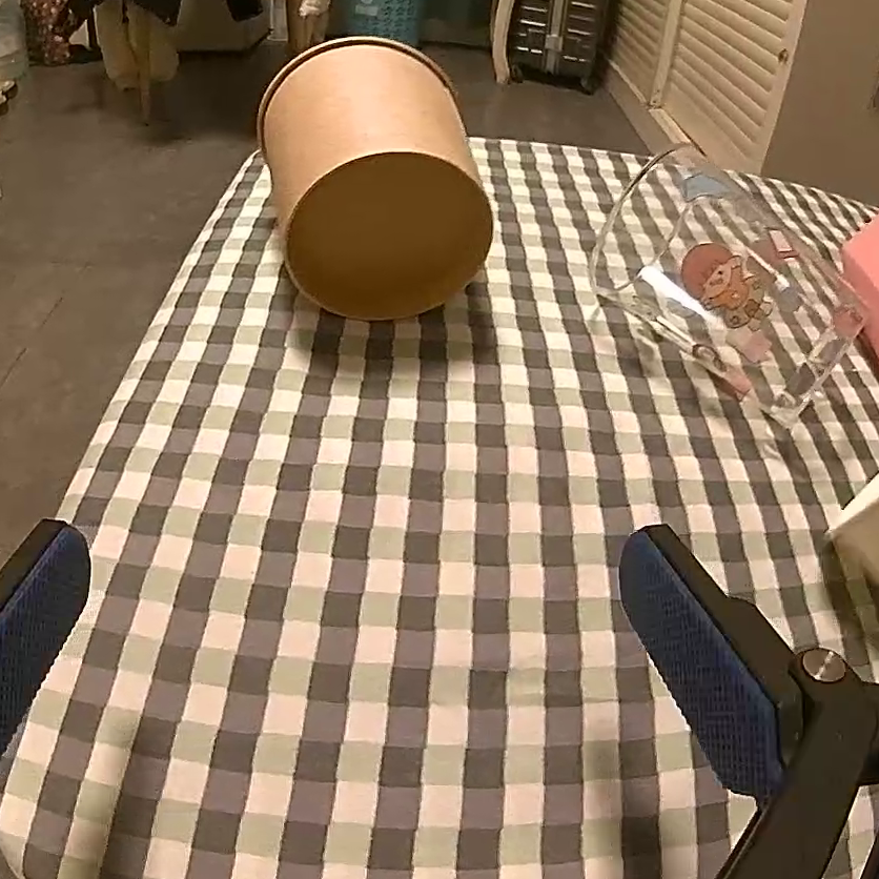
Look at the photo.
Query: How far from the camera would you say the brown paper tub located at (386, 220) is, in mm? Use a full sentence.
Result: Along the camera's viewing axis, the brown paper tub located at (386, 220) is 208 mm out.
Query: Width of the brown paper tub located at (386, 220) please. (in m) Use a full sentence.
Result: The real width of the brown paper tub located at (386, 220) is roughly 0.066 m.
